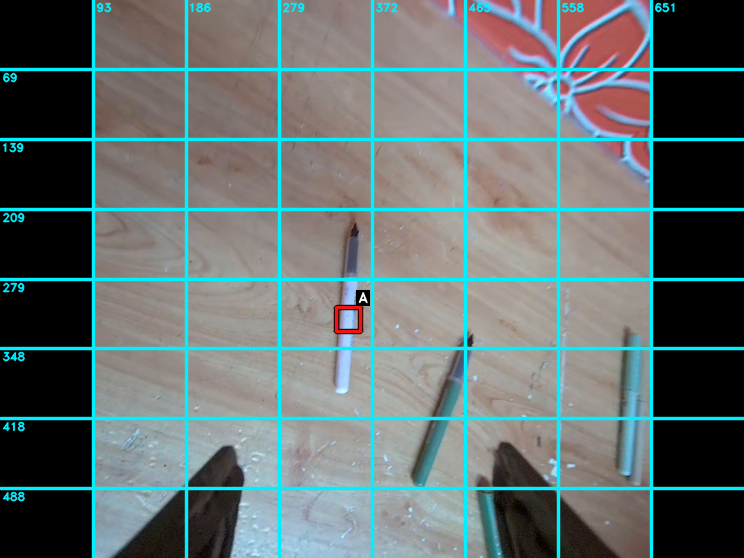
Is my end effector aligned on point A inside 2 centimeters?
Nope
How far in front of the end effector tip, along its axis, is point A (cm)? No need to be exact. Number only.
15
